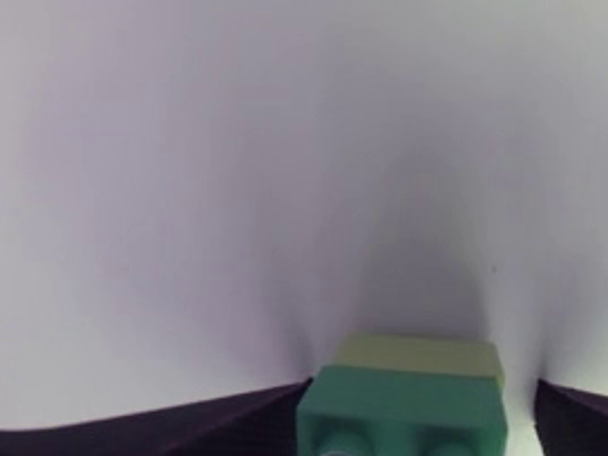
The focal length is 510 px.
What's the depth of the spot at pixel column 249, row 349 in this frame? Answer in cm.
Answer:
I'd estimate 12.1 cm.
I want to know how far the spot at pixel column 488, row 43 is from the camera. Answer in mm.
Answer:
I'd say 99 mm.
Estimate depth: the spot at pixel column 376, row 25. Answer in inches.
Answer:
Depth: 4.1 in.
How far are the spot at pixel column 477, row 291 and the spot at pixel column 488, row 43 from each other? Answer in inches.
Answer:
It's about 2.1 in.
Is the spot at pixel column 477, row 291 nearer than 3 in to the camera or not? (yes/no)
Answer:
No
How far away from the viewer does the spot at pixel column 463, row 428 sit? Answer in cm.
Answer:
Roughly 6.5 cm.
